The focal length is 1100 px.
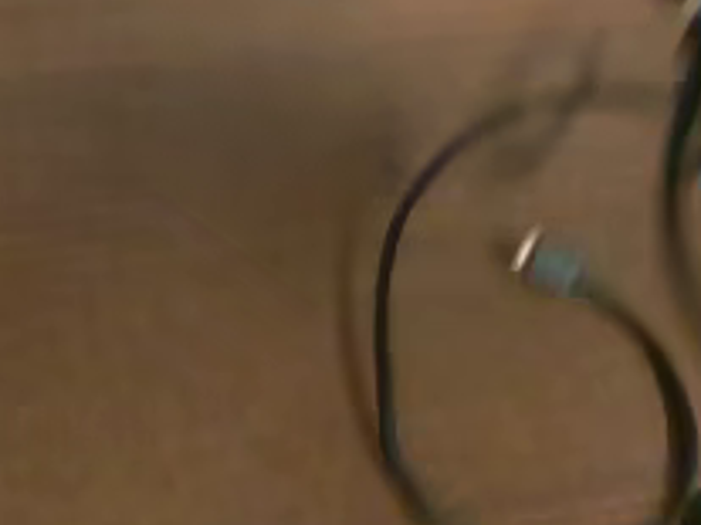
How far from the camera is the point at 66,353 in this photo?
1.369 ft

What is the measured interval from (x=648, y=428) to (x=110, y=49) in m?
0.283

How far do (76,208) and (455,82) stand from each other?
20.3 cm

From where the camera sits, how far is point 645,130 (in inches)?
22.39

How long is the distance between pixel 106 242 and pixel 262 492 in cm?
11.8

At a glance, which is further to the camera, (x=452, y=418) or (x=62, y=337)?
(x=452, y=418)

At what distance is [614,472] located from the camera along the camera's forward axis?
1.518 feet

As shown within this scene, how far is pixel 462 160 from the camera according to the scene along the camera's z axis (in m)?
0.525

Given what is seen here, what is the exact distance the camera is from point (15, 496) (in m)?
0.385

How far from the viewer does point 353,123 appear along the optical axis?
0.518 m

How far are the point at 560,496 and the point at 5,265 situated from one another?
0.233 metres

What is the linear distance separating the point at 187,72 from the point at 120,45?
0.035 metres

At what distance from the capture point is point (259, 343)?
0.445m

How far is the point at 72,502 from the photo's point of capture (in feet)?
1.280

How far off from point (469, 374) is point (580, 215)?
107 millimetres

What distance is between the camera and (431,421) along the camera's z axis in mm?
451

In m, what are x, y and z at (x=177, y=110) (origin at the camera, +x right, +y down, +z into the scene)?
(-0.079, -0.069, 0.492)

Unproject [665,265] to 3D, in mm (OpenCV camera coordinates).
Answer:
(137, 0, 526)

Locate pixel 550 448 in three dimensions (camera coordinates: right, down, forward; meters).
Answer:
(0.075, 0.072, 0.461)
